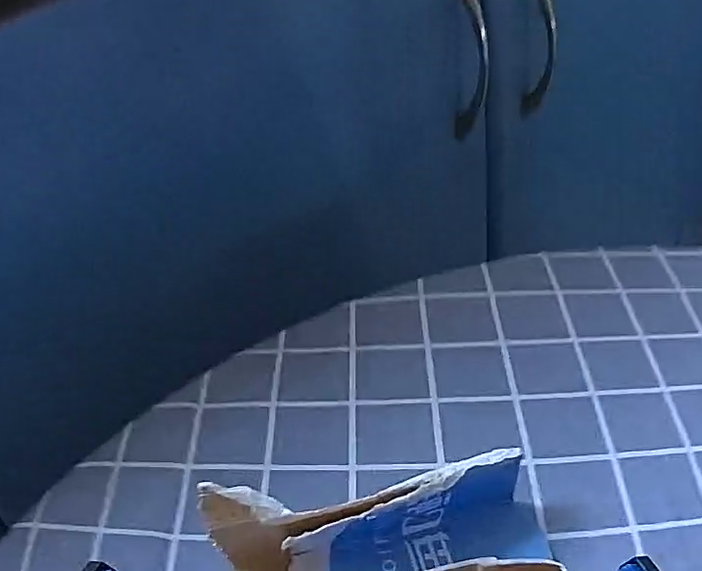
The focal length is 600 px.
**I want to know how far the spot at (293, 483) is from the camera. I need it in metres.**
~0.176 m

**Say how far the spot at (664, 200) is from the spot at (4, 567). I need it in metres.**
~0.686 m

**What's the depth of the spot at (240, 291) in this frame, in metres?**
~0.315 m

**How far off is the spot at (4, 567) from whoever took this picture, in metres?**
~0.160 m

